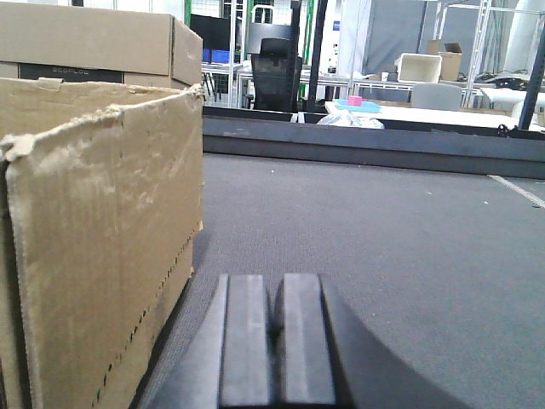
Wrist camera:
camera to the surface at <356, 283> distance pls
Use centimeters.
47.8 centimeters
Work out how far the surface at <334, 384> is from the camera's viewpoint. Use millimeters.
74 millimeters
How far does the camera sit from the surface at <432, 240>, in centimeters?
60.2 centimeters
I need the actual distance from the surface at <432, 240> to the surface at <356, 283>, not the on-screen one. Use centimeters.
18.4 centimeters
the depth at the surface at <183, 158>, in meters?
0.360 meters
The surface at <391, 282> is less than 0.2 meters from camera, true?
no
